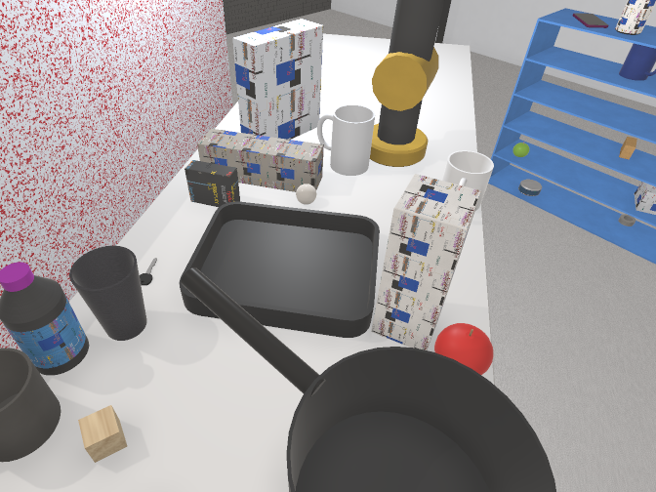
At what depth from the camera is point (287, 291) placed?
2.027ft

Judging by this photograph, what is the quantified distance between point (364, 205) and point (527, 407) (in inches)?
32.30

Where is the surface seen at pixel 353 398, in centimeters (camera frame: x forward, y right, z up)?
(46.4, 2.6, -15.7)

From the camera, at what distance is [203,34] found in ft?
4.530

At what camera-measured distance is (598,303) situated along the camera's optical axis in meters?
1.531

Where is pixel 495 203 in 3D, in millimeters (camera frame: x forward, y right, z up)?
(1922, 694, 177)

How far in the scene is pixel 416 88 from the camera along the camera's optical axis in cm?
77.2

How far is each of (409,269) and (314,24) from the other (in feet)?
1.926

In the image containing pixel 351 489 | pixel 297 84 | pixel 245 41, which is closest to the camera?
pixel 351 489

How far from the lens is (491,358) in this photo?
0.509m

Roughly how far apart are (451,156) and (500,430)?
1.574 ft

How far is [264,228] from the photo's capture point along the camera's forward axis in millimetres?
715

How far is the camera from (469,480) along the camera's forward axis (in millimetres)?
446

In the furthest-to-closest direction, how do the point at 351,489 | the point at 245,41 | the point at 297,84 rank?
the point at 297,84, the point at 245,41, the point at 351,489

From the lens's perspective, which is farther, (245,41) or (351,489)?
(245,41)

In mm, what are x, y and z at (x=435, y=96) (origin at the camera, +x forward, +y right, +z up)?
(1129, 265, 370)

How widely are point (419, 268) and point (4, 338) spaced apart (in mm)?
789

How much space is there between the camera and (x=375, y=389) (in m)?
0.463

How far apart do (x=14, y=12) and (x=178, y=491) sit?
78.5 centimetres

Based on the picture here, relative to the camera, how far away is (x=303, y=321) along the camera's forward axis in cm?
55.9

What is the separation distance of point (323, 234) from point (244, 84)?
338 mm
